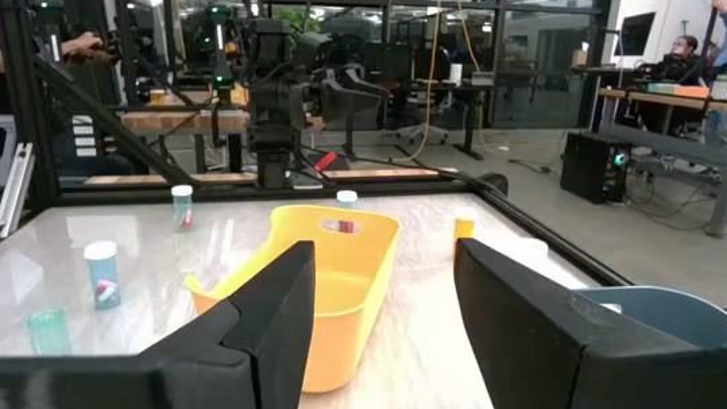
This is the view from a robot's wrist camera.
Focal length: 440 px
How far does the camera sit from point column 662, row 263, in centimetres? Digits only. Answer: 238.5
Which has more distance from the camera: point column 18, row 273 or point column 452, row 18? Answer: point column 452, row 18
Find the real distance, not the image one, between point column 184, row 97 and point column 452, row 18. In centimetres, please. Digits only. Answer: 340.7
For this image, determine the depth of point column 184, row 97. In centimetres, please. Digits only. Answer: 189.9
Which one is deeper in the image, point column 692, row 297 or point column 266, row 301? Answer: point column 692, row 297
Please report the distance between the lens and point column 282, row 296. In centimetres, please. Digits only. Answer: 7.5
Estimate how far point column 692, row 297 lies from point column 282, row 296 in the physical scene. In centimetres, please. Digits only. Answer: 35.9
